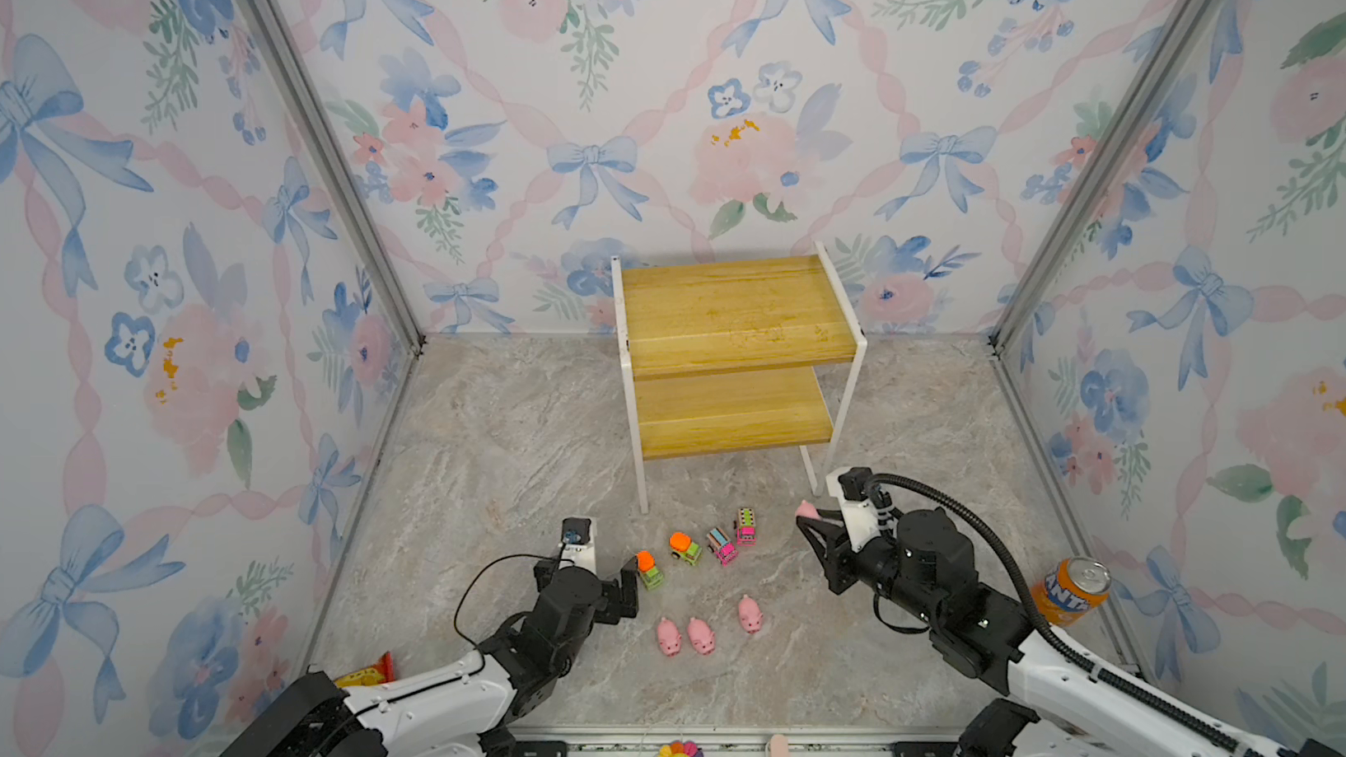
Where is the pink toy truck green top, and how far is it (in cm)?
(747, 530), 93.5 cm
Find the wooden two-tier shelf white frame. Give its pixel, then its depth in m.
(712, 346), 0.761 m
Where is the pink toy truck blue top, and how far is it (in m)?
(717, 540), 0.920 m
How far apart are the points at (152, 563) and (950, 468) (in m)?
1.083
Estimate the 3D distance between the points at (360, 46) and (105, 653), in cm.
77.9
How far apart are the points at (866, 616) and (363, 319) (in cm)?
96.7
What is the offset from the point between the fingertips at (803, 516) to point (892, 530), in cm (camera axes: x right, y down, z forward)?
9.3, 0.6, -6.3
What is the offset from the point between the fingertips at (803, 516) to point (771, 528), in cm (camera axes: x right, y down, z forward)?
-1.5, 5.0, 16.6
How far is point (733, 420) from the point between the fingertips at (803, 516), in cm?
17.9
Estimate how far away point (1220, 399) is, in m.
0.767
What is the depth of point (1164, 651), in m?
0.859
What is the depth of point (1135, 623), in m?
0.910
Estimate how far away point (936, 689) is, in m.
0.822
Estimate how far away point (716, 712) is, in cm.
80.7
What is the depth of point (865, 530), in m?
0.698
